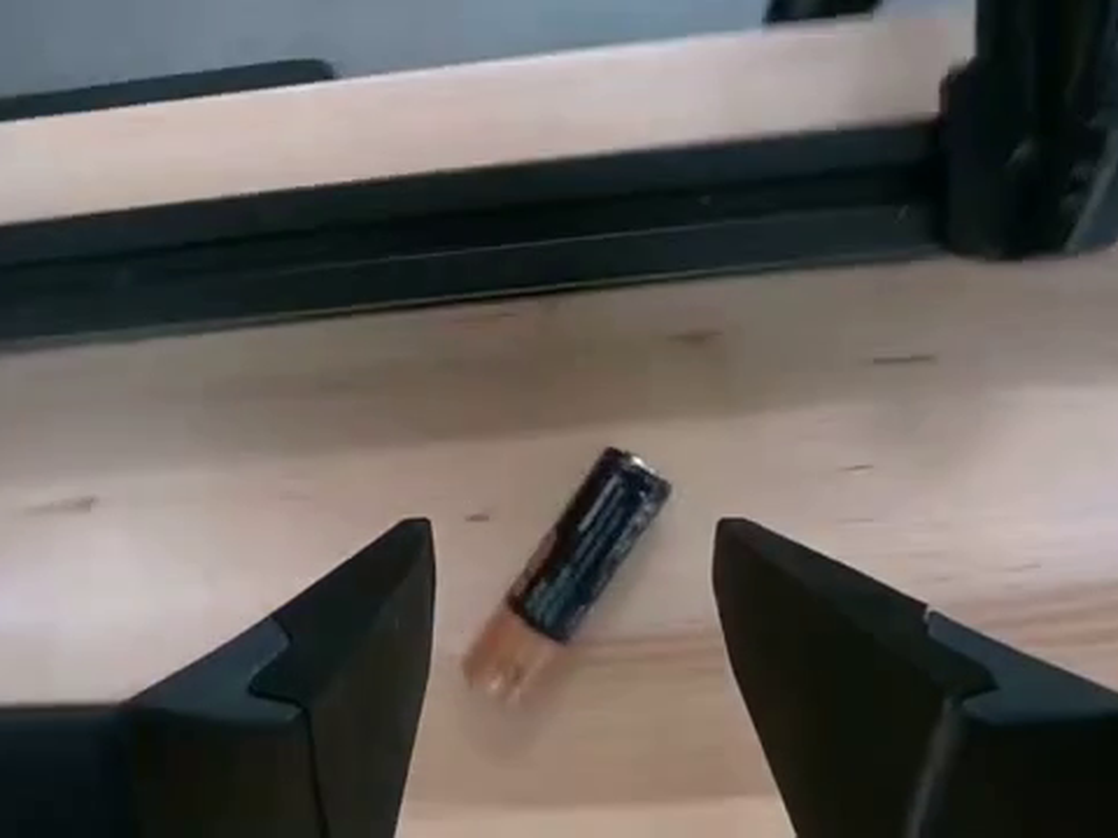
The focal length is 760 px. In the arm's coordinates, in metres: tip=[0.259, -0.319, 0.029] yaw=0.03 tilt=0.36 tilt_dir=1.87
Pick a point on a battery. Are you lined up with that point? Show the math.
Battery: pixel (571, 571)
Spot straight below the gripper: (589, 526)
Offset right in the picture ≈ -0.003 m
Offset up in the picture ≈ -0.008 m
Picture right, in the arm's axes = (cos(yaw), sin(yaw)) = (cos(0.03), sin(0.03)) = (1.000, 0.030)
Picture up, in the arm's axes = (-sin(yaw), cos(yaw)) = (-0.030, 1.000)
Move = offset right × picture right + offset up × picture up = -0.003 × (1.000, 0.030) + (-0.008) × (-0.030, 1.000) = (-0.003, -0.008) m
Goal = tip + move = (0.259, -0.319) + (-0.003, -0.008) = (0.256, -0.327) m
Length of the move = √((-0.003)² + (-0.008)²) = 0.009 m
Lined up (within 0.02 m)? 0.009 < 0.02, so yes
